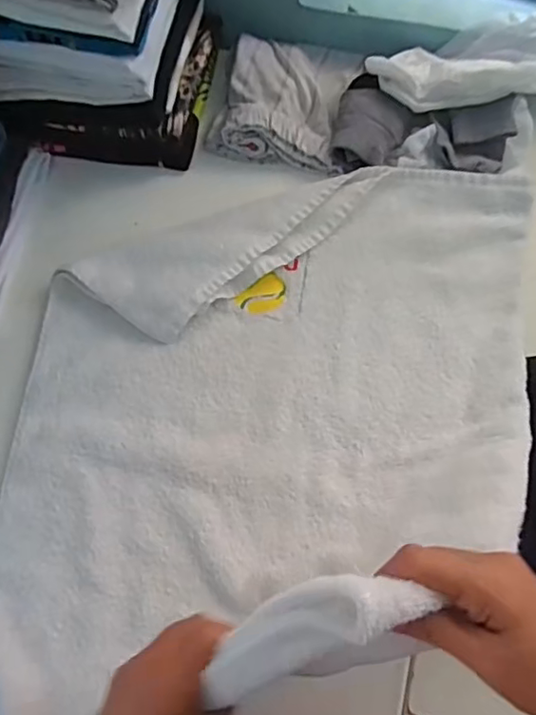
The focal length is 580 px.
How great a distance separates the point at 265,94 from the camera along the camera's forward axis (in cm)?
69.1

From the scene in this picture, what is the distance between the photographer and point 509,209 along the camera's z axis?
64.9cm

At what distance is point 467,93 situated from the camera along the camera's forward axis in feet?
2.134

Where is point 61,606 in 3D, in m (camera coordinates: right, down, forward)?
(-0.191, 0.230, 0.512)

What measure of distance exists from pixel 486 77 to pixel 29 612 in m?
0.701

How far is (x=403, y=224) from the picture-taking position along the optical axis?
64.7 centimetres

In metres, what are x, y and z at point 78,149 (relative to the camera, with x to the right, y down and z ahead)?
(-0.223, -0.242, 0.680)

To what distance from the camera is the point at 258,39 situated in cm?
70.7

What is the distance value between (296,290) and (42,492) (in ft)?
1.088

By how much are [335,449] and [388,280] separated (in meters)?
0.189

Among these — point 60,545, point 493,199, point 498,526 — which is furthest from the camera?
point 493,199

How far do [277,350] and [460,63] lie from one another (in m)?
0.370

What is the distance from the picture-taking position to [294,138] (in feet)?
2.190

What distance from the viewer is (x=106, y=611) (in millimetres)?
514

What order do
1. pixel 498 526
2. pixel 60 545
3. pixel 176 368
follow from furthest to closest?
pixel 176 368
pixel 60 545
pixel 498 526

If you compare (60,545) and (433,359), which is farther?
(433,359)

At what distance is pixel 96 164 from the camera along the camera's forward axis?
0.686 m

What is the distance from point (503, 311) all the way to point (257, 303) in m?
0.254

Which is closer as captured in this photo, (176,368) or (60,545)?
(60,545)

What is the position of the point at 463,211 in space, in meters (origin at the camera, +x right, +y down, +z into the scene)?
(0.208, -0.155, 0.651)

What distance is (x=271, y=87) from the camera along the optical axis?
0.691 m

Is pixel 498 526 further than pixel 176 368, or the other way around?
pixel 176 368

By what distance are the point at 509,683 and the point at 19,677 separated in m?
0.420
